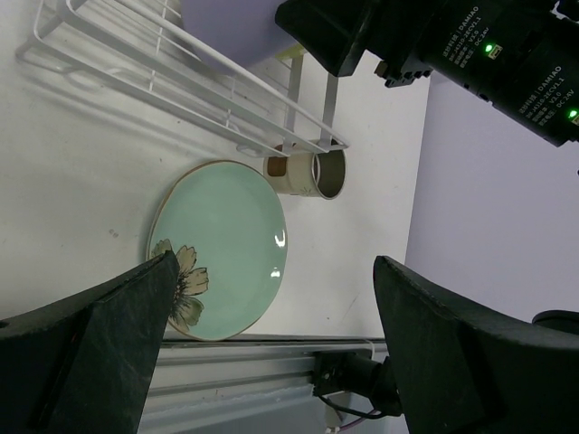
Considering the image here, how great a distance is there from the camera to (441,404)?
85 millimetres

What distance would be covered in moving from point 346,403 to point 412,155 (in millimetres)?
587

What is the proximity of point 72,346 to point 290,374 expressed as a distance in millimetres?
494

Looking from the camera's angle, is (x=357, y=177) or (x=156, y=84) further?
(x=357, y=177)

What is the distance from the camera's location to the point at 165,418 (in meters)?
0.361

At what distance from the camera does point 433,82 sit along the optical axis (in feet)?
3.239

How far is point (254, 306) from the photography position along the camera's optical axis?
437 mm

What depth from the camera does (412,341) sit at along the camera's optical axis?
104mm

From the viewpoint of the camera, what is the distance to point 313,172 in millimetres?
420

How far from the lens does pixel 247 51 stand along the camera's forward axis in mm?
301

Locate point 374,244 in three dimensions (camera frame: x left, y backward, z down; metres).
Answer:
(-0.176, -0.728, 0.052)

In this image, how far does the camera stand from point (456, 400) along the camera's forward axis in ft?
0.254

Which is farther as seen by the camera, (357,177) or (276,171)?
(357,177)

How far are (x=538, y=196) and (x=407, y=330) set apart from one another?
850mm

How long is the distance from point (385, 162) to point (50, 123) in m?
0.626

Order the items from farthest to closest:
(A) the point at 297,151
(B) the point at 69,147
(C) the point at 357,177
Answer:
(C) the point at 357,177 → (A) the point at 297,151 → (B) the point at 69,147

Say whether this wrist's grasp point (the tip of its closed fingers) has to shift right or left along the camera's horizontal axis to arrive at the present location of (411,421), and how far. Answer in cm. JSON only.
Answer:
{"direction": "right", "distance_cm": 4.3}

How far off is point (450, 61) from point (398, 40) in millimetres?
35

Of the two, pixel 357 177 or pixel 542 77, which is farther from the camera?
pixel 357 177

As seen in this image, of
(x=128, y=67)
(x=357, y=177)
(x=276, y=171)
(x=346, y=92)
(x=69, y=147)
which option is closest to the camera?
(x=69, y=147)

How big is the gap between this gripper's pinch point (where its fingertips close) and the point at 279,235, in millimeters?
316

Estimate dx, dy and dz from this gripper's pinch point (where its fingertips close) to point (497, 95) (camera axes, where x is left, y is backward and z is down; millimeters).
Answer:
(-131, -60, -92)

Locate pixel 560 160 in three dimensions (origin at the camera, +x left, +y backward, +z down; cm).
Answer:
(-59.8, -76.9, -12.9)

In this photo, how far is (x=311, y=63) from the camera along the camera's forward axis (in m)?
0.534

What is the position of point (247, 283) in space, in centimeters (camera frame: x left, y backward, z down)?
(5.0, -43.5, 7.9)

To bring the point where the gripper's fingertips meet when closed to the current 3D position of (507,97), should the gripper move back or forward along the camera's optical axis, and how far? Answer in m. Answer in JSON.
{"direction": "forward", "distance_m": 0.056}

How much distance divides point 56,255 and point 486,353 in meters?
0.309
